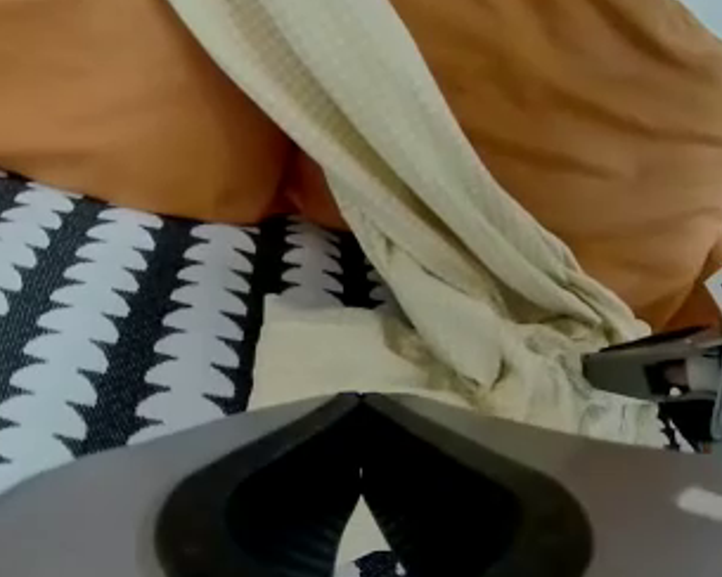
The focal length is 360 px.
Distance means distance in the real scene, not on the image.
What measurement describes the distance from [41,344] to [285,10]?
207mm

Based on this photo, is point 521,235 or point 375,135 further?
point 521,235

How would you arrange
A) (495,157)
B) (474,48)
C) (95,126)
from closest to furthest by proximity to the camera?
1. (95,126)
2. (474,48)
3. (495,157)

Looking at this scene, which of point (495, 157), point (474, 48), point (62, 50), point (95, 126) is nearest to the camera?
point (62, 50)

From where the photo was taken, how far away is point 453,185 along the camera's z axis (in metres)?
0.185

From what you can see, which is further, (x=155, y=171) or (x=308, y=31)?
(x=155, y=171)

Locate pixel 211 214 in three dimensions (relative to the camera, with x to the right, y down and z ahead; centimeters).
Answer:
(-10.6, -5.0, 23.8)

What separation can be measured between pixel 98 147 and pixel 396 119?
182 millimetres

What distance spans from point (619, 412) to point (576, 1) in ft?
1.058

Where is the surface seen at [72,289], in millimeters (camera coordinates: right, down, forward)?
(-165, 7, 176)

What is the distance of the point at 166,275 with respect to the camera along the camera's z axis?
20.7cm

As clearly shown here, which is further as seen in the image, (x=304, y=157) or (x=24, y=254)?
(x=304, y=157)

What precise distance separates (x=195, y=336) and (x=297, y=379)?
63mm

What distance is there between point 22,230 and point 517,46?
344 millimetres

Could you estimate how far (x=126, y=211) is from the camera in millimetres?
219

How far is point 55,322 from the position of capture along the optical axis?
0.534ft

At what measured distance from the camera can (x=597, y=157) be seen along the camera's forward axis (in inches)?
9.39

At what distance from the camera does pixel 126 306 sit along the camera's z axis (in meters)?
0.186

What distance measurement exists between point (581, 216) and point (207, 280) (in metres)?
0.289

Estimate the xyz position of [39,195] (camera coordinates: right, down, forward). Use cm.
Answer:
(-22.4, -5.5, 19.3)

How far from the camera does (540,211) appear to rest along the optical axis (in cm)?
26.1

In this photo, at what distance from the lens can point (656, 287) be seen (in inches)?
12.74

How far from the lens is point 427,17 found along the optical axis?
0.596 feet
